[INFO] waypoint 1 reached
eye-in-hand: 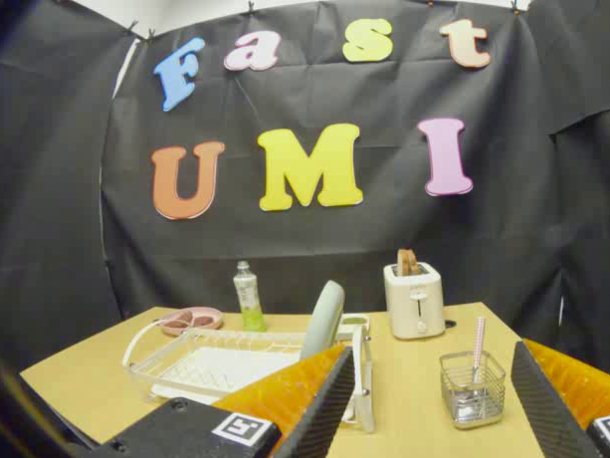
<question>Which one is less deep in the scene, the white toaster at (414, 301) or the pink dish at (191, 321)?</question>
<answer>the white toaster</answer>
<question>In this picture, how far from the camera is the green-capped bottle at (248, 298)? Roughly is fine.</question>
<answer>33 inches</answer>
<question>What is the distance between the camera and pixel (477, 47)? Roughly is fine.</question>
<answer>37 inches</answer>
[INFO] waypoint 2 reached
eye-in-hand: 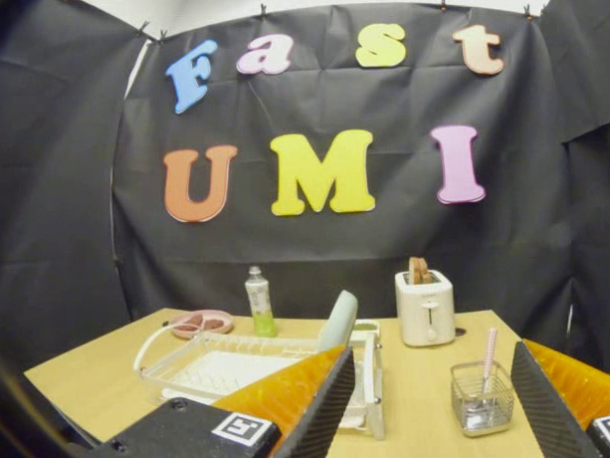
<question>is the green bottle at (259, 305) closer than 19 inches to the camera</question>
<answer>no</answer>
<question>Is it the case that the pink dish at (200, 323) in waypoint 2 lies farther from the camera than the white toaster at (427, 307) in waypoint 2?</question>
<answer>yes</answer>
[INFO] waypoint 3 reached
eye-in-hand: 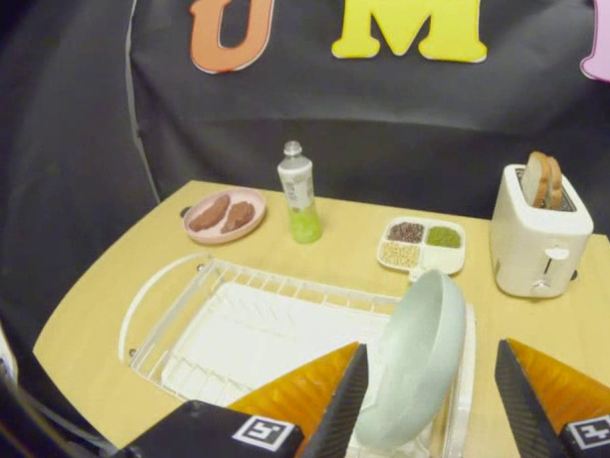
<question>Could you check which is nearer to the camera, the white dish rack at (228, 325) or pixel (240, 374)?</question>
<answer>pixel (240, 374)</answer>
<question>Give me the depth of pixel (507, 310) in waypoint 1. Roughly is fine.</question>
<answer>36 inches</answer>
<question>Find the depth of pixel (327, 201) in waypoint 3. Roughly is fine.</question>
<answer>32 inches</answer>
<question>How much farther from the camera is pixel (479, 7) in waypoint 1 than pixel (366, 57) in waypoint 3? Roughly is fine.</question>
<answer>11 inches</answer>
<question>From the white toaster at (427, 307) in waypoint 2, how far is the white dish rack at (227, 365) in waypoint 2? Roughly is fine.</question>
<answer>19 inches</answer>
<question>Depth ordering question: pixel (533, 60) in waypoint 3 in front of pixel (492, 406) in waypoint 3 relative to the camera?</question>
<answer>no</answer>
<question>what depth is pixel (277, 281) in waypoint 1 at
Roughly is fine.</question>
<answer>43 inches</answer>
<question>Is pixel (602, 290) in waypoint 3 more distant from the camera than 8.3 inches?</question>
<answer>yes</answer>
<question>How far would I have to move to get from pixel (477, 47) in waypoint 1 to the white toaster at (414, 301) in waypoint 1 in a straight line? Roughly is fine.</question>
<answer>44 inches</answer>
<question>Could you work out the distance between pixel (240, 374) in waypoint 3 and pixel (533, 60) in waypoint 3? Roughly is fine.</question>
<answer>33 inches</answer>
